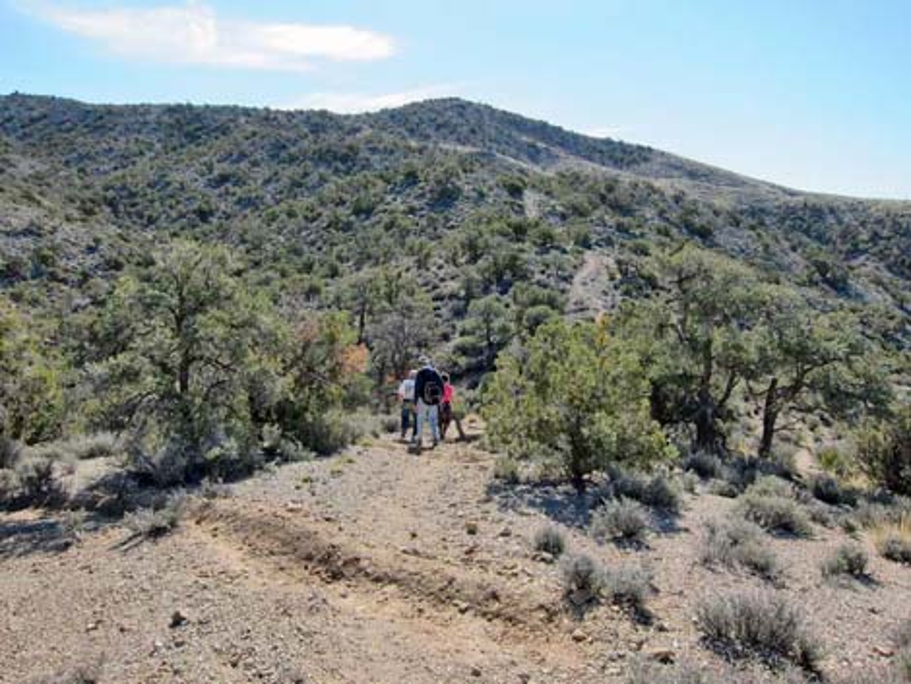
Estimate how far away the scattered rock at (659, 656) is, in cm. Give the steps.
Edges: (647, 656), (675, 656)
Real span ~ 26.0 cm
Apparent span = 675 - 647 = 28 px
Focal length ~ 720 px
Depth = focal length * real span / apparent span = 720 * 26.0 / 28 = 668.6 cm
